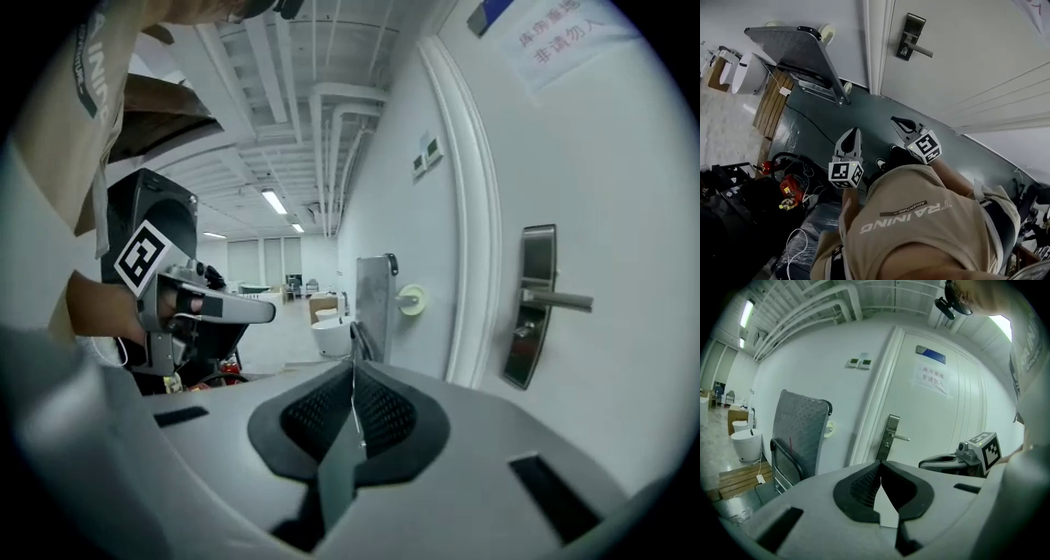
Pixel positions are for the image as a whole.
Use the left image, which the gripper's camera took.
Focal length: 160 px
[request] quick q: the spot at x=336, y=131 under 96 inches from the cam?
[reply] Yes.
[request] Judging from the image, how far is the spot at x=399, y=131 from the spot at x=342, y=330? Say it as you would aloud.
[reply] Eighty-eight inches.
[request] Please determine how far apart the spot at x=400, y=244 and the spot at x=300, y=231 are. Say it as you would aloud.
[reply] One hundred fifty-six inches.
[request] Determine whether the spot at x=342, y=330 or the spot at x=400, y=244 is closer to the camera.
[reply] The spot at x=400, y=244.
[request] how far away is the spot at x=414, y=174 from the spot at x=336, y=131
Say it as you would aloud.
[reply] Forty-one inches.
[request] Please identify which of the spot at x=300, y=231 and the spot at x=414, y=174 is nearest the camera.
[reply] The spot at x=414, y=174.
